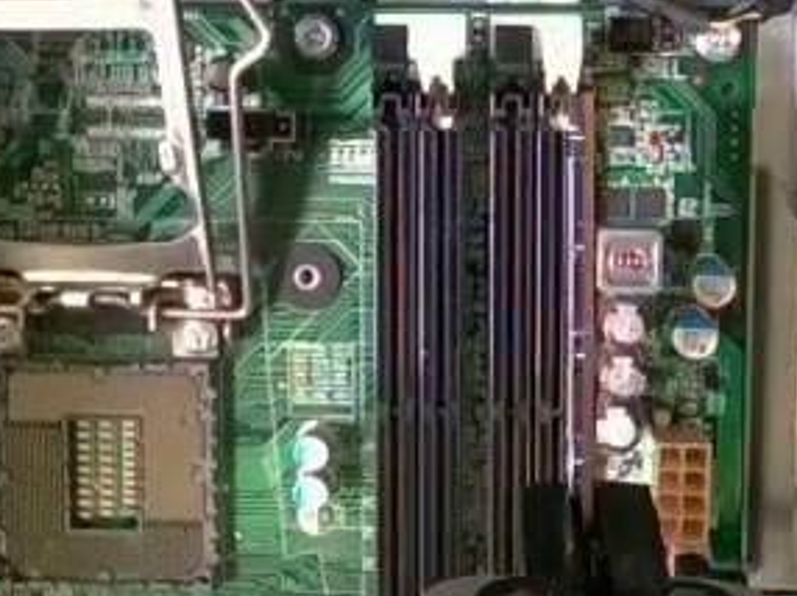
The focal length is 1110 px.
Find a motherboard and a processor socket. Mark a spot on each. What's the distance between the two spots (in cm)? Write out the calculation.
Motherboard: at (302, 260), depth ≈ 20.1 cm
Processor socket: at (110, 469), depth ≈ 20.3 cm
Offset across the image ≈ 5.3 cm
Depth offset = 20.3 - 20.1 = 0.2 cm
Distance = √(offset across the image² + depth offset²) = √(5.3² + 0.2²) = 5.3 cm
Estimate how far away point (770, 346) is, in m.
0.21
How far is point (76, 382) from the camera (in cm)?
20.2
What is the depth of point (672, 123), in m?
0.20
